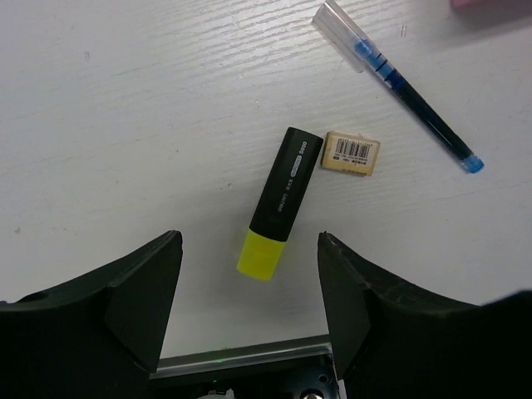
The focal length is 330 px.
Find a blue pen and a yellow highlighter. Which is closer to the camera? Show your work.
Blue pen: pixel (331, 18), depth: about 19.3 cm
Yellow highlighter: pixel (274, 216), depth: about 21.5 cm
Comparison: 19.3 < 21.5
Closer: blue pen
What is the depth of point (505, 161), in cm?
21.0
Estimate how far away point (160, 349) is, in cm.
12.1
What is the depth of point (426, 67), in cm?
19.7
